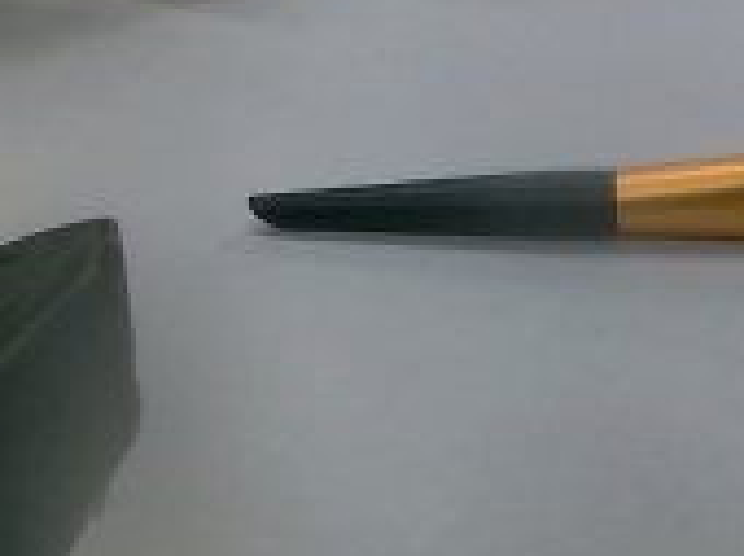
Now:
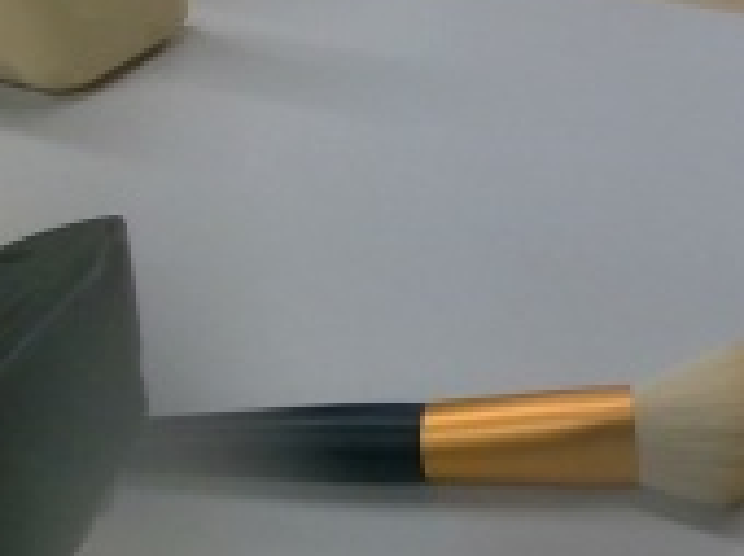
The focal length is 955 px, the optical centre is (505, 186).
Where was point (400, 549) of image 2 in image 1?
[600, 279]
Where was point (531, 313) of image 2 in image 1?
[679, 129]
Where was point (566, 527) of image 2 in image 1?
[739, 266]
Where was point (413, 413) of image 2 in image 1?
[607, 177]
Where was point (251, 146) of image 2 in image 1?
[400, 16]
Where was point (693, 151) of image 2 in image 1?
out of view
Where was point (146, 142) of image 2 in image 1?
[303, 13]
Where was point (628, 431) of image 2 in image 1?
out of view
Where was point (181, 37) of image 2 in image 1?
out of view
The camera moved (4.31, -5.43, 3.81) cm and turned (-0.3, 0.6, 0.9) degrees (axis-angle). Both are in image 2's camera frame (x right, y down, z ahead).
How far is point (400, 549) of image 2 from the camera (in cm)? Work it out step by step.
In image 1: (600, 279)
Lens distortion: small
With the camera's turn undone = (600, 279) rotated by (0.3, -0.6, -0.9) degrees = (591, 272)
Parallax in y = 272 − 549 = -277 px
Pixels from centre = 272 − 186 = 86 px
Depth = (focal length × move down − pixels from centre × move ahead) ÷ parallax = (955 × (-5.43) − 86 × 3.81) ÷ (-277) = (-5185.65 − 327.66) ÷ (-277) = -5513.31 ÷ (-277) = 19.9 cm
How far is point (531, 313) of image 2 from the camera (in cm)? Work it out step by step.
In image 1: (679, 129)
Lens distortion: small
With the camera's turn undone = (679, 129) rotated by (0.3, -0.6, -0.9) degrees = (668, 121)
Parallax in y = 121 − 313 = -192 px
Pixels from centre = 121 − 186 = -65 px
Depth = (focal length × move down − pixels from centre × move ahead) ÷ parallax = (955 × (-5.43) − (-65) × 3.81) ÷ (-192) = (-5185.65 − (-247.65)) ÷ (-192) = -4938 ÷ (-192) = 25.7 cm
